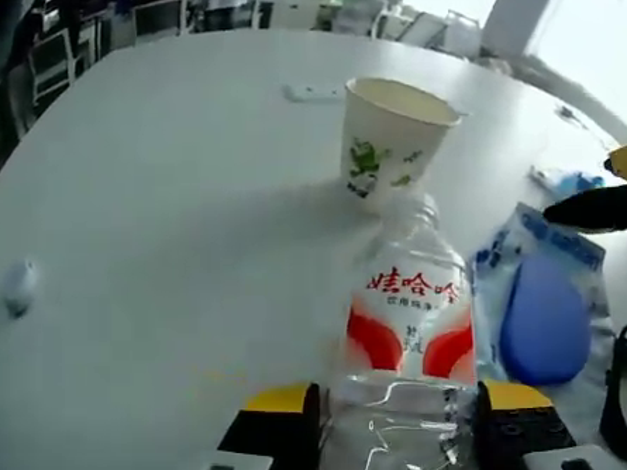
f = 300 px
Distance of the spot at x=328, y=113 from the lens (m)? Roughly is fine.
approx. 0.32 m
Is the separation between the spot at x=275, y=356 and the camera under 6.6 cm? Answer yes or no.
no
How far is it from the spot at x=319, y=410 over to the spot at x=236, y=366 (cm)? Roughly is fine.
approx. 5 cm
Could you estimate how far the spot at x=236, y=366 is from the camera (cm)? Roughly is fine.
approx. 13 cm
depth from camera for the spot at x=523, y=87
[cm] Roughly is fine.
approx. 90 cm
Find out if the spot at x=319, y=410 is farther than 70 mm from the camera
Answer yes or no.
yes
